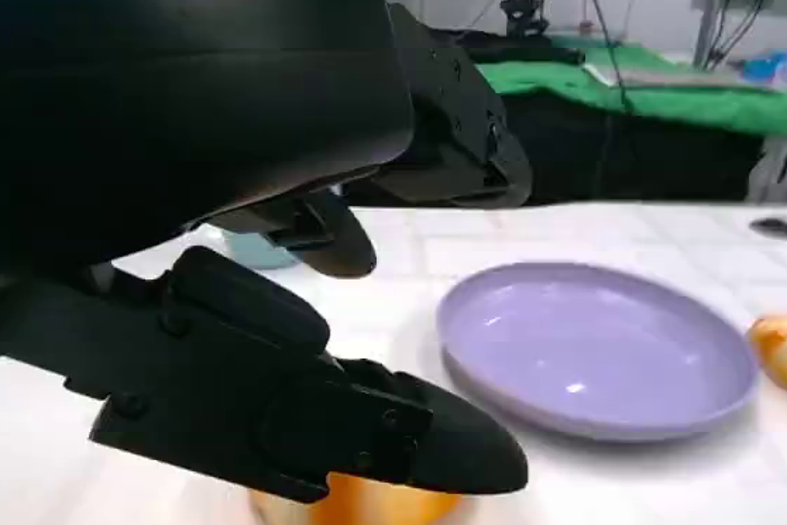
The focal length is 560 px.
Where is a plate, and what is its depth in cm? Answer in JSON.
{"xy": [600, 353], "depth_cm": 37.3}
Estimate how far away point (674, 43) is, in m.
1.978
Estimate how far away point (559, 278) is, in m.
0.436
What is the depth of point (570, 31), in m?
1.601
